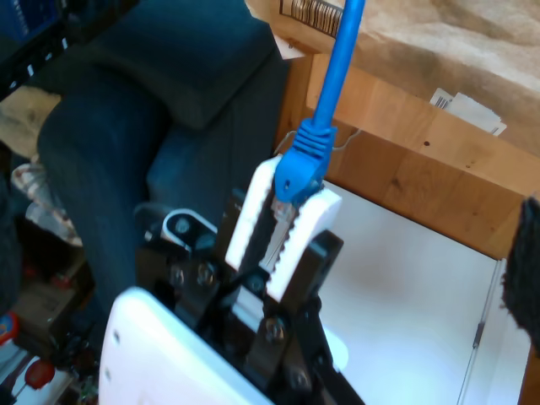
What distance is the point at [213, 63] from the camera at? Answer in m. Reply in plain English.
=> From the viewpoint of this photo, the point at [213, 63] is 1.135 meters away.
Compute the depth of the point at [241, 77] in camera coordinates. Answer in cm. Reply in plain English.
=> Seen from the camera, the point at [241, 77] lies at a depth of 129.0 centimeters.
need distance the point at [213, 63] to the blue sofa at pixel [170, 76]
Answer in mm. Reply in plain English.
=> The point at [213, 63] and the blue sofa at pixel [170, 76] are 105 millimeters apart.
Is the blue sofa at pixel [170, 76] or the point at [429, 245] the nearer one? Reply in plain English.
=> Weighing the blue sofa at pixel [170, 76] against the point at [429, 245] for camera distance, the nearer is the blue sofa at pixel [170, 76].
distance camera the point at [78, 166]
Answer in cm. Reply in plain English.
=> The distance from the camera to the point at [78, 166] is 101.5 centimeters.
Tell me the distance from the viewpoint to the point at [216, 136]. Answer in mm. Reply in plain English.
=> Relative to the camera, the point at [216, 136] sits at a depth of 1312 millimeters.
